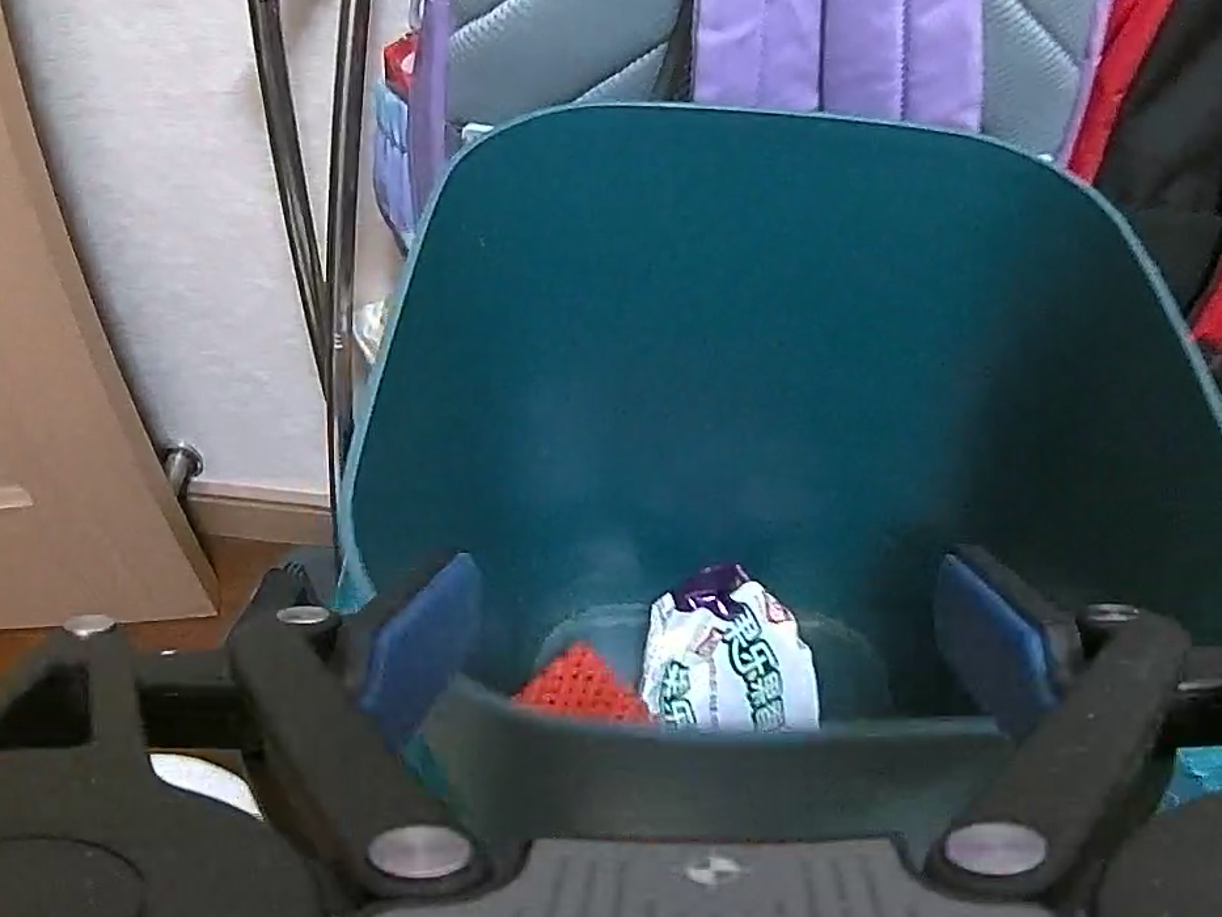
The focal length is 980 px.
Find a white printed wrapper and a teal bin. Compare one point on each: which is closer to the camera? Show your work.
White printed wrapper: pixel (731, 655), depth: about 45.3 cm
Teal bin: pixel (787, 347), depth: about 39.5 cm
Comparison: 39.5 < 45.3
Closer to the camera: teal bin
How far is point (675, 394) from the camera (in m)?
0.405
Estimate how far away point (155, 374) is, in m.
0.768
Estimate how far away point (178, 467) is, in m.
0.840
